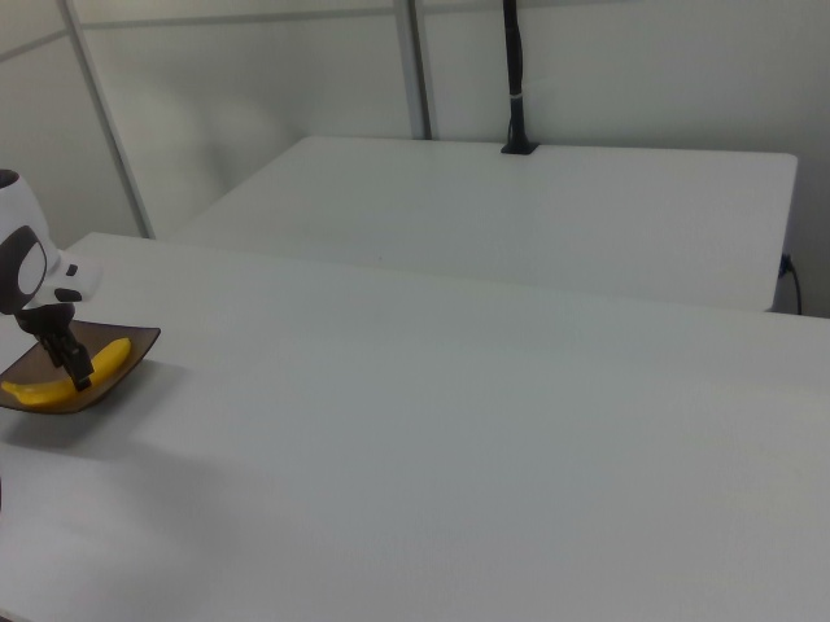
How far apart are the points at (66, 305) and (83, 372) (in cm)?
10.5
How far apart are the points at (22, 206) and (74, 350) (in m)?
0.225
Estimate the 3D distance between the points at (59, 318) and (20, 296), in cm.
15.6
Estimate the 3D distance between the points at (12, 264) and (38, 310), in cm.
15.8
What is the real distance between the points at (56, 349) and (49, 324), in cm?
6.1
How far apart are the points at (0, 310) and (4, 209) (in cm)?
11.9
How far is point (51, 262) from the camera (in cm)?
101.6
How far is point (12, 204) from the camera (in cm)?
92.8
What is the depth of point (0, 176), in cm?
93.4
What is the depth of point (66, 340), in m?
1.089
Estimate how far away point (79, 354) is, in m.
1.085
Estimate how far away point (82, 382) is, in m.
1.147
